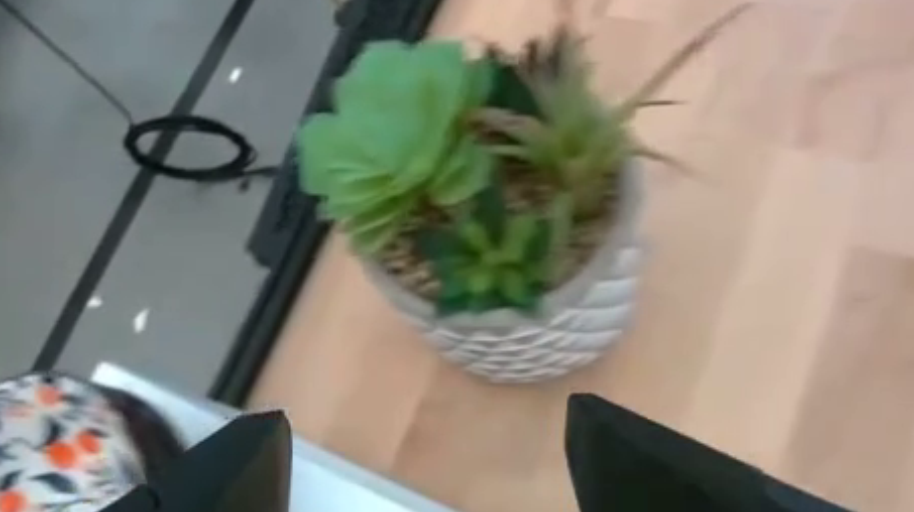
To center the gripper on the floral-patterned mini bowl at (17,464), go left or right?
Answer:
To reach the floral-patterned mini bowl at (17,464), the hand has to go left.
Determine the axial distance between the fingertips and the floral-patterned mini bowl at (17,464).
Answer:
Depth-wise, along the approach, the floral-patterned mini bowl at (17,464) lies in front of the fingers by 4.5 inches.
